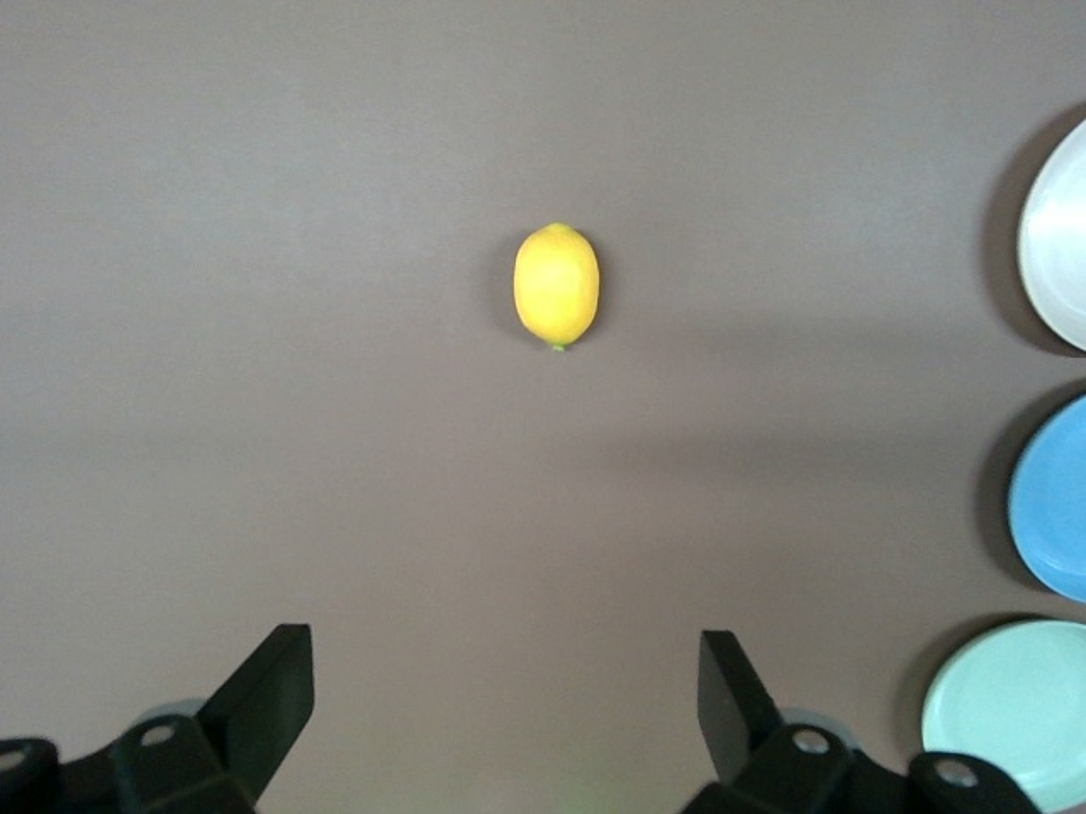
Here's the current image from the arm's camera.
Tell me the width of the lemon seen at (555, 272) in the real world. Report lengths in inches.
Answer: ~2.3 in
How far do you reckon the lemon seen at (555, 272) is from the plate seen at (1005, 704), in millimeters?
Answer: ~567 mm
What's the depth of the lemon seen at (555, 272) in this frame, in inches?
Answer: ~17.8 in
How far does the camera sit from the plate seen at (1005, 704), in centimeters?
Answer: ~59.5 cm
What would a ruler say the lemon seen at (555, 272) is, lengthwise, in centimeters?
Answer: ~9.0 cm
